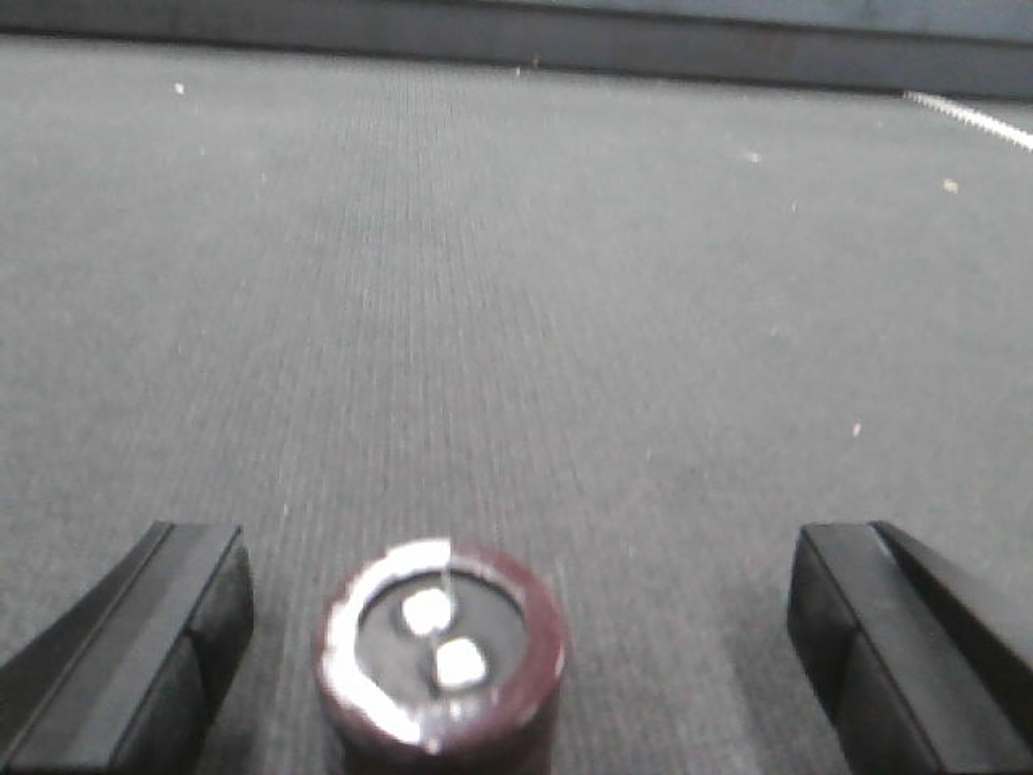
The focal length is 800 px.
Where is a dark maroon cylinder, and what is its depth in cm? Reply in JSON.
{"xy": [441, 653], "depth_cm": 9.2}
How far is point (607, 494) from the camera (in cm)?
18.4
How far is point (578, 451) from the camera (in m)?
0.197
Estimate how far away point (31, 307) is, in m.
0.218
